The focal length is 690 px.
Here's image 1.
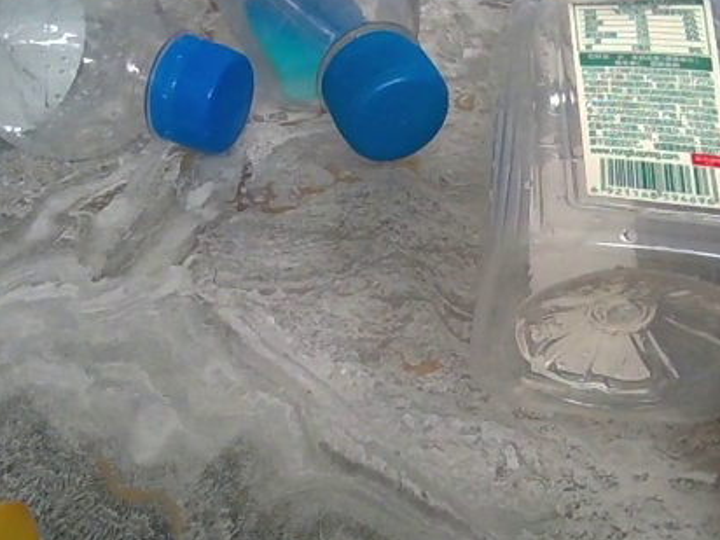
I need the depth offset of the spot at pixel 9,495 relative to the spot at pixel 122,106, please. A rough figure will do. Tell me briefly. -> Just about -5 cm.
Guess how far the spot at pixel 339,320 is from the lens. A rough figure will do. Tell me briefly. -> 18 cm from the camera.
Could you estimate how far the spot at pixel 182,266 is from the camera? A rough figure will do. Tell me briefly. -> 19 cm, roughly.
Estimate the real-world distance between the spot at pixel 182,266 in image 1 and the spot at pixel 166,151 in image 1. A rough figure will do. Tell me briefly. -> ~5 cm
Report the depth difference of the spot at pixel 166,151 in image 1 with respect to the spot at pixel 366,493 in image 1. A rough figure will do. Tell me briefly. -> By about 7 cm.
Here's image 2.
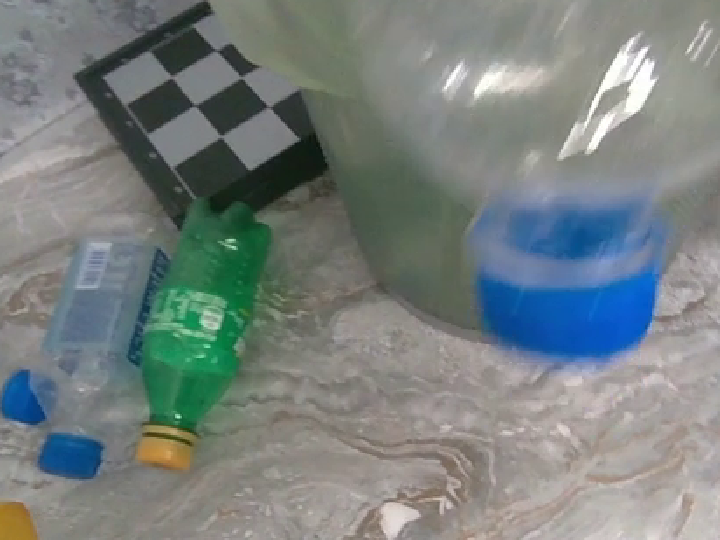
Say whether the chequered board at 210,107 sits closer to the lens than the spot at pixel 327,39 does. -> nope
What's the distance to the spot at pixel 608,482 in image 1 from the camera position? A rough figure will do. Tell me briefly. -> It's 15 cm away.
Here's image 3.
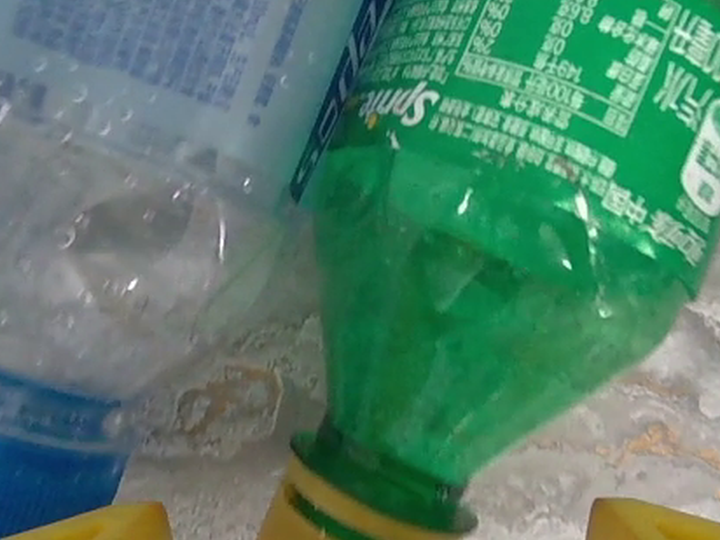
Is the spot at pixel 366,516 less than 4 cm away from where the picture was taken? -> nope
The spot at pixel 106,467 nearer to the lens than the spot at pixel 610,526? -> nope
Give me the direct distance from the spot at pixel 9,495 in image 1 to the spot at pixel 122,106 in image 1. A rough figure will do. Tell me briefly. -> The distance is about 11 cm.
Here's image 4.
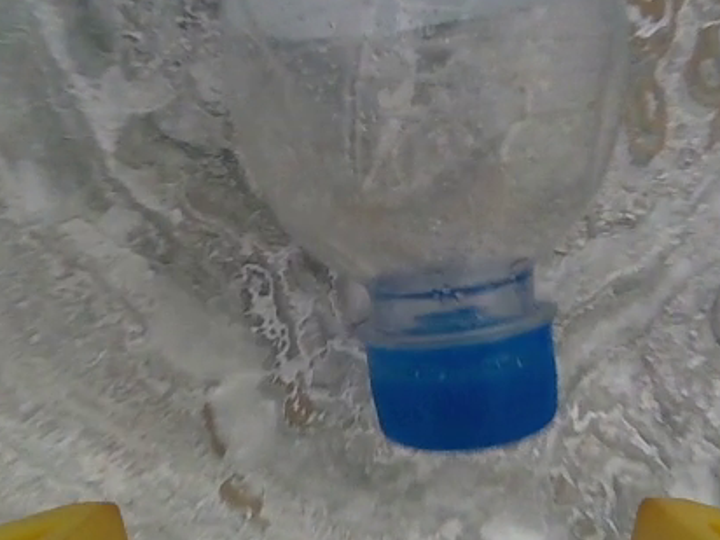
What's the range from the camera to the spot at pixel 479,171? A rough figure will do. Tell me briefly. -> It's 9 cm away.
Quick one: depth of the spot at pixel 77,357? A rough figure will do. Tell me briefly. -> 12 cm or so.
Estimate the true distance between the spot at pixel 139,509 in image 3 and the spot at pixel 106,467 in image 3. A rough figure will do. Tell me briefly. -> My estimate is 2 cm.
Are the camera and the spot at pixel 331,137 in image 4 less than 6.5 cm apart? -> nope
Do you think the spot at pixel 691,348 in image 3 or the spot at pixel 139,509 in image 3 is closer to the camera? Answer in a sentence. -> The spot at pixel 139,509 in image 3 is nearer the lens.
